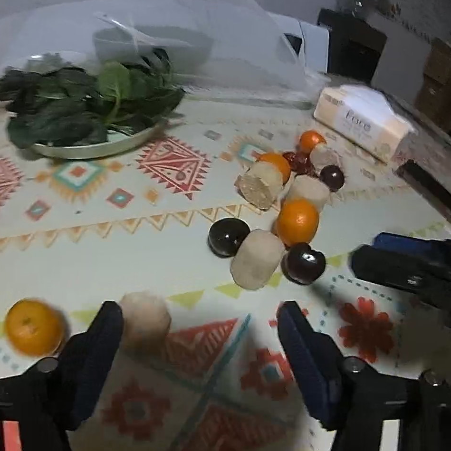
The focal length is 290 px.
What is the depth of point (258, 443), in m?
0.123
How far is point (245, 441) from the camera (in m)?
0.123
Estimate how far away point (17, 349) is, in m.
0.120
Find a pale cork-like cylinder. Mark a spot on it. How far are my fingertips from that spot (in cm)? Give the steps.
Where the fingertips would meet: at (200, 305), depth: about 13.1 cm
Pale cork-like cylinder: at (146, 320), depth: about 14.8 cm
Ahead = object depth - fingertip depth = 14.8 - 13.1 = 1.7 cm
Right of the fingertips: about -2.8 cm
Down from the fingertips: about 1.3 cm
Total distance = sqrt(ahead^2 + right^2 + down^2) = sqrt(1.7^2 + (-2.8)^2 + 1.3^2) = 3.5 cm
